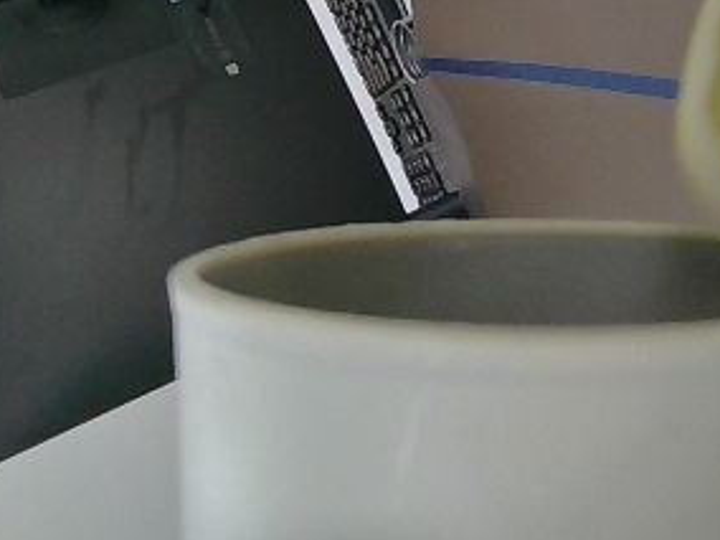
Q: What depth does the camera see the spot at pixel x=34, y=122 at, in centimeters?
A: 77.4 centimeters
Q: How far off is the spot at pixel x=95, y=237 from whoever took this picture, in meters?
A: 0.771 meters
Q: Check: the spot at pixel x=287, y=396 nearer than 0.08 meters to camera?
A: no
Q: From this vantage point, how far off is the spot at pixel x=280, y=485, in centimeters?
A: 12.0 centimeters
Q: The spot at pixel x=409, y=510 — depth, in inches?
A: 4.4 inches
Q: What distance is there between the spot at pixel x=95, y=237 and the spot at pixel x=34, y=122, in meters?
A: 0.086 meters
